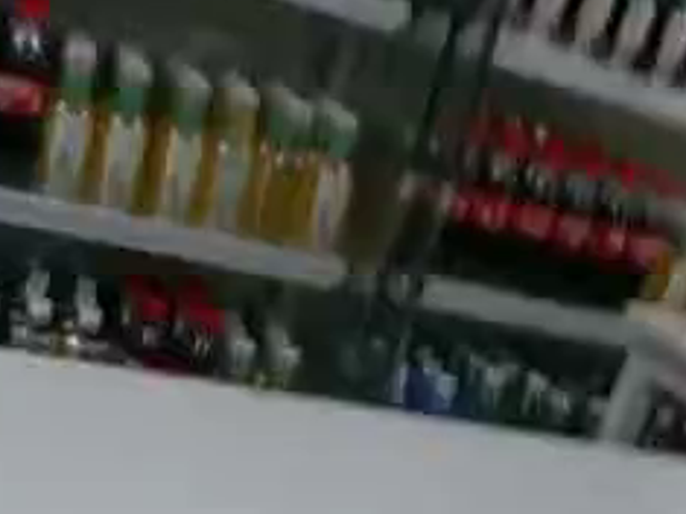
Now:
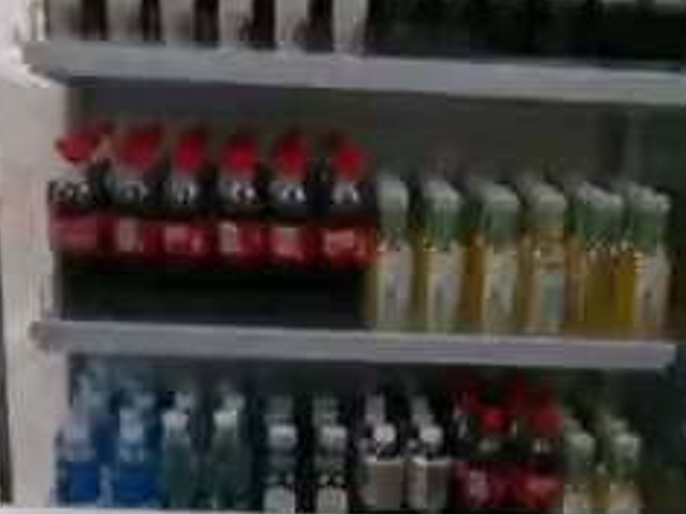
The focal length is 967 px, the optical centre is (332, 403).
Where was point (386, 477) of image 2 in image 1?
hidden
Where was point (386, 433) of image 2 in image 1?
[42, 308]
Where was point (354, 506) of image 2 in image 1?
out of view
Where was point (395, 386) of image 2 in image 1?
[62, 264]
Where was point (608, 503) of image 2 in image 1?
hidden
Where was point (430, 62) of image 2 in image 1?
out of view
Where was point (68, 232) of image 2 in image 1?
out of view
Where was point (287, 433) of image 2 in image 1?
out of view
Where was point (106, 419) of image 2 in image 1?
out of view
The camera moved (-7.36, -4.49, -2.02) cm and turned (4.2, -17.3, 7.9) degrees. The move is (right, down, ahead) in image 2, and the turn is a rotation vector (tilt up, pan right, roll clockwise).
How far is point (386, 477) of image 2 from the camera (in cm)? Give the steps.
Same point in image 1: hidden, so can't triangulate
Estimated depth ≈ 138.1 cm
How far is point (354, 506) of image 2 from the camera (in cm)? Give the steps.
Same point in image 1: out of view, so can't triangulate
Estimated depth ≈ 142.9 cm
